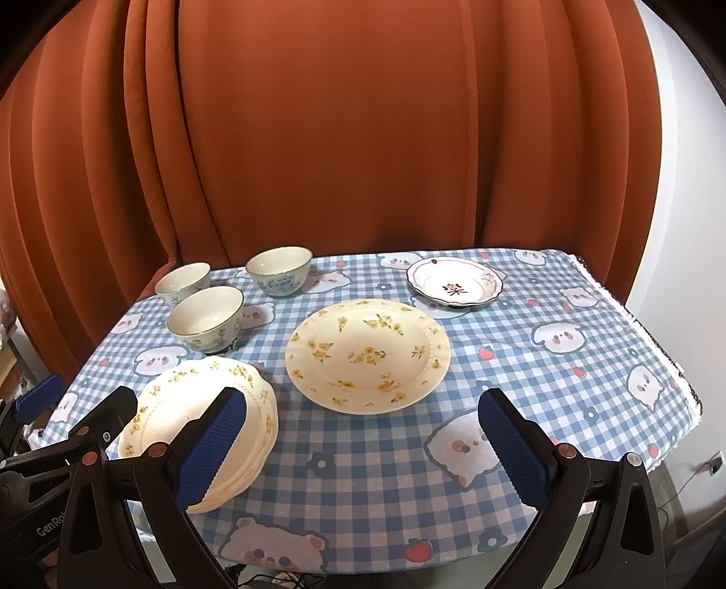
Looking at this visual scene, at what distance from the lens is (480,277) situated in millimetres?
513

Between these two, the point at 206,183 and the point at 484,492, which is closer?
the point at 484,492

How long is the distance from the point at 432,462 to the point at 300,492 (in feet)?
0.443

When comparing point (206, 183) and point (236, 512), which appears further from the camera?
point (206, 183)

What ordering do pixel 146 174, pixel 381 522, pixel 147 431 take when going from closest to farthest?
pixel 381 522 < pixel 147 431 < pixel 146 174

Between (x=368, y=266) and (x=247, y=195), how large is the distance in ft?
1.036

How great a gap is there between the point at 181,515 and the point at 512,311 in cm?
51.5

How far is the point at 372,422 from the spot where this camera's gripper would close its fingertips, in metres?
0.189

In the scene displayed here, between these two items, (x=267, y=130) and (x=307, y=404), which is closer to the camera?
(x=307, y=404)

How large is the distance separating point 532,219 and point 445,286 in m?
0.357

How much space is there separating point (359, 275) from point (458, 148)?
0.350 m

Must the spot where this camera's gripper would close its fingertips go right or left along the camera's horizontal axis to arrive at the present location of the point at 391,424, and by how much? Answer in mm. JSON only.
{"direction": "right", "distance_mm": 33}

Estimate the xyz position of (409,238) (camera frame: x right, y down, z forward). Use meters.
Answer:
(0.113, -0.171, 0.634)

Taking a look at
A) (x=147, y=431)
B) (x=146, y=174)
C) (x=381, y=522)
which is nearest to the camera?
(x=381, y=522)

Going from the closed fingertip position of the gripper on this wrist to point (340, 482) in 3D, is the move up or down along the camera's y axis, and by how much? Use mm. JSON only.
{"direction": "down", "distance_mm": 131}

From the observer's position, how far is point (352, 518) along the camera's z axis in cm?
20.5

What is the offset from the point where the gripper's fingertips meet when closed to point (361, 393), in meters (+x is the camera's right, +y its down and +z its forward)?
(0.000, 0.053, 0.165)

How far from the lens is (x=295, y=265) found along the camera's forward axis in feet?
1.769

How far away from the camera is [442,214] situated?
0.592 metres

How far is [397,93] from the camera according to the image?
0.421 m

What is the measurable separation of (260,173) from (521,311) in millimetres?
587

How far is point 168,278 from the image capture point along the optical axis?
0.492 m

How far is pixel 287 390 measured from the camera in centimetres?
33.6

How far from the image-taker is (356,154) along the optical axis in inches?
19.91

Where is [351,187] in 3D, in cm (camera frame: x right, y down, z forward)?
(-2.0, -26.3, 55.3)

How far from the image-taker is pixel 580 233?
0.577 m

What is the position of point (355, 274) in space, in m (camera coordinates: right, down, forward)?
(-0.010, -0.078, 0.585)
